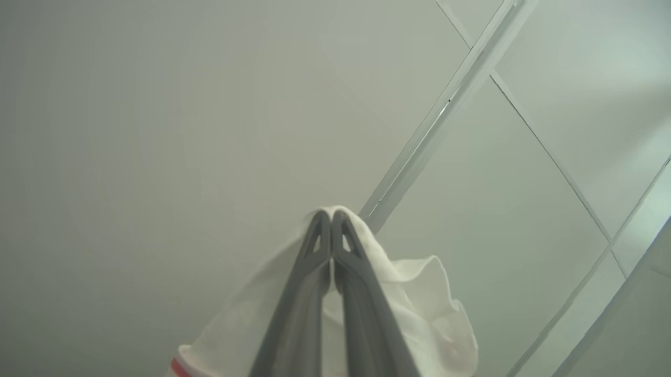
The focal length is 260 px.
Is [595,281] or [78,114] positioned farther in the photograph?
[595,281]

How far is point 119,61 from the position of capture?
356 mm

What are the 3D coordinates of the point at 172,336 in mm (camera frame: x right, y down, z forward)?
(-324, 275, 505)

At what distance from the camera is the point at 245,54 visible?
41.1 centimetres

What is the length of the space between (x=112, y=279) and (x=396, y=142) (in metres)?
0.596

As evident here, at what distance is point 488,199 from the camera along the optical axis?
2.248 ft

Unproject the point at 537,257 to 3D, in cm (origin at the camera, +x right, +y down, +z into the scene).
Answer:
(68.1, 19.4, 83.9)

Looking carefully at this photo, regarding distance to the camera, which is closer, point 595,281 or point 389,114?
point 389,114

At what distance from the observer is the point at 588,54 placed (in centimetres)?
62.5

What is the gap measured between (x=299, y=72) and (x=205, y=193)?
0.271m

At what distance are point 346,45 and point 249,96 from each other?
19.9 centimetres

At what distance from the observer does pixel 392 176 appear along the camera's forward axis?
1.890 ft

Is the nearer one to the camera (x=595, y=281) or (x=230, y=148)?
(x=230, y=148)

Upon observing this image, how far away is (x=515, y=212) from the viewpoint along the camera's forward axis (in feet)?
2.419

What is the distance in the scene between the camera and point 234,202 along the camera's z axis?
0.478m

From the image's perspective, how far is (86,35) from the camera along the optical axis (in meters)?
0.332

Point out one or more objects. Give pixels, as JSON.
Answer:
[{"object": "garment", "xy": [414, 299]}]

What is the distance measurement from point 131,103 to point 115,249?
0.798 feet
